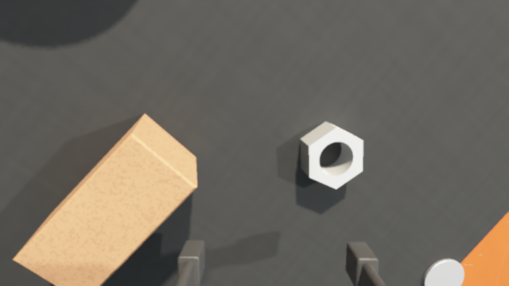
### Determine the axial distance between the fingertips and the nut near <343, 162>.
Around 23 mm

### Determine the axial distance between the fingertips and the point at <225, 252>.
Around 26 mm

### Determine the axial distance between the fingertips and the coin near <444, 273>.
Around 49 mm

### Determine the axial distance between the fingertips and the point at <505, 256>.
Around 58 mm

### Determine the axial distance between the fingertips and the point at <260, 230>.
Around 28 mm

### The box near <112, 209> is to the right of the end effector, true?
No

